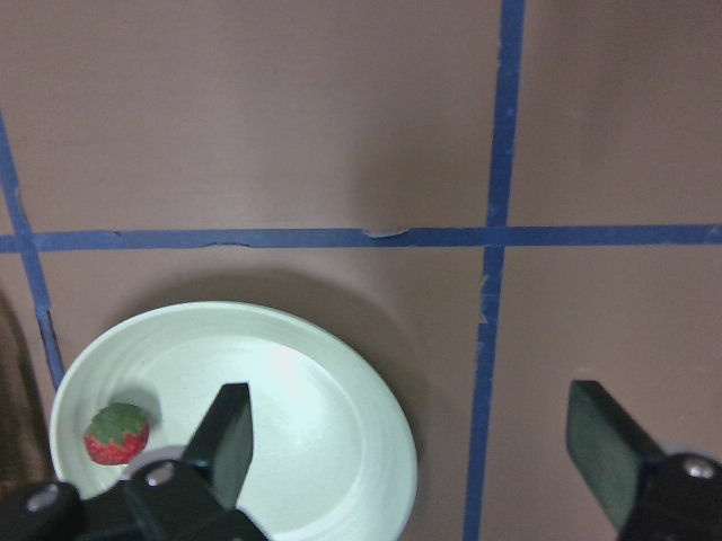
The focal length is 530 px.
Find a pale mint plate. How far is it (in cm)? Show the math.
Pixel: (332, 473)
Edges: (65, 377), (416, 456)
Span in the image = sqrt((416 - 65)^2 + (456 - 377)^2) = 360 px
Actual span ≈ 18.3 cm
Depth = focal length * actual span / span in the image = 530 * 18.3 / 360 = 26.9 cm
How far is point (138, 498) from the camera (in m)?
0.092
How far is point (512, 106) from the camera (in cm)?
23.0
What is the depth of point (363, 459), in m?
0.289
